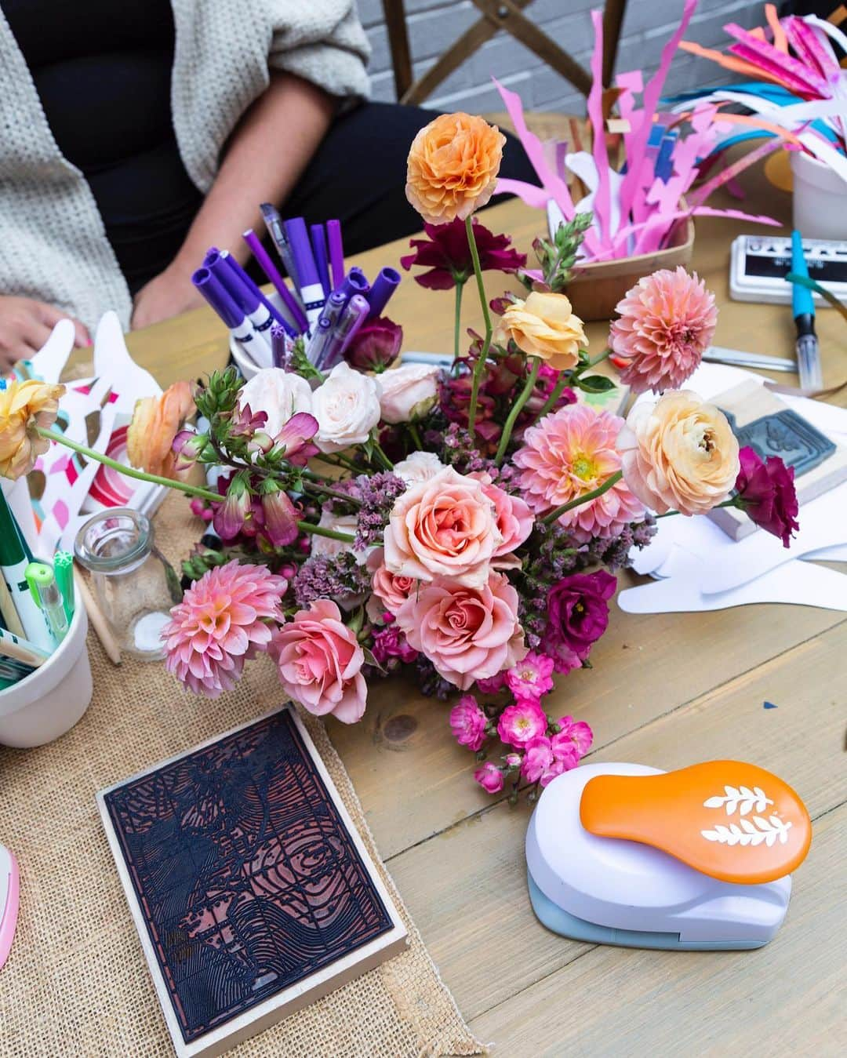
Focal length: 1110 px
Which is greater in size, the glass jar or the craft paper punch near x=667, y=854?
When sizing up the glass jar and the craft paper punch near x=667, y=854, the larger one is the craft paper punch.
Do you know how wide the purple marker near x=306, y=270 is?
The purple marker near x=306, y=270 has a width of 1.1 centimeters.
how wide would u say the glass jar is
The breadth of the glass jar is about 4.0 centimeters.
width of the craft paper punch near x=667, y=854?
A gripper closing on the craft paper punch near x=667, y=854 needs an opening of about 7.1 centimeters.
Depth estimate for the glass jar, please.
From the viewpoint of this photo, the glass jar is 56.0 centimeters away.
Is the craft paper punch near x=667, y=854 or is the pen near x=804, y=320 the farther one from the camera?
Of the craft paper punch near x=667, y=854 and the pen near x=804, y=320, the camera is farther from the pen.
